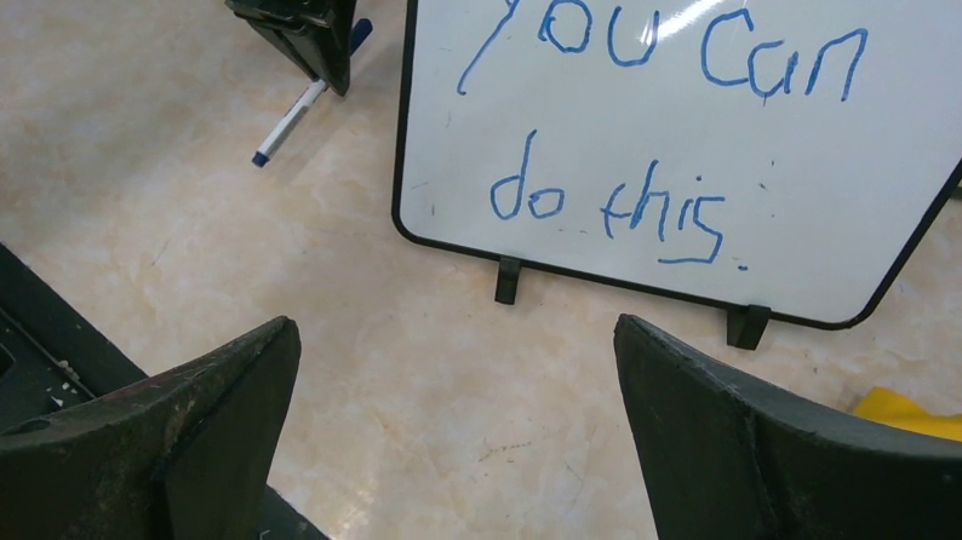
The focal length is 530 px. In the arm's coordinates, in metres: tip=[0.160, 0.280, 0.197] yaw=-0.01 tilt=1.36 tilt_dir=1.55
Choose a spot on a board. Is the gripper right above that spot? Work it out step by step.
Board: pixel (691, 133)
Where the gripper would land: (447, 432)
Error right in the picture ≈ 0.126 m
Error up in the picture ≈ 0.135 m
Picture right, in the arm's axes = (cos(yaw), sin(yaw)) = (cos(-0.01), sin(-0.01)) = (1.000, -0.010)
Picture up, in the arm's axes = (-sin(yaw), cos(yaw)) = (0.010, 1.000)
Move = error right × picture right + error up × picture up = 0.126 × (1.000, -0.010) + 0.135 × (0.010, 1.000) = (0.127, 0.134) m
Target = tip + move = (0.160, 0.280) + (0.127, 0.134) = (0.287, 0.414) m
Length of the move = √(0.127² + 0.134²) = 0.185 m
Lined up (within 0.02 m)? 0.185 ≥ 0.02, so no
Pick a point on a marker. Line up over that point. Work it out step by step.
Marker: pixel (362, 28)
Where the gripper would land: (447, 432)
Error right in the picture ≈ -0.071 m
Error up in the picture ≈ 0.285 m
Picture right, in the arm's axes = (cos(yaw), sin(yaw)) = (cos(-0.01), sin(-0.01)) = (1.000, -0.010)
Picture up, in the arm's axes = (-sin(yaw), cos(yaw)) = (0.010, 1.000)
Move = error right × picture right + error up × picture up = -0.071 × (1.000, -0.010) + 0.285 × (0.010, 1.000) = (-0.068, 0.286) m
Target = tip + move = (0.160, 0.280) + (-0.068, 0.286) = (0.092, 0.566) m
Length of the move = √((-0.068)² + 0.286²) = 0.294 m
Lined up before moving (within 0.02 m)? 0.294 ≥ 0.02, so no
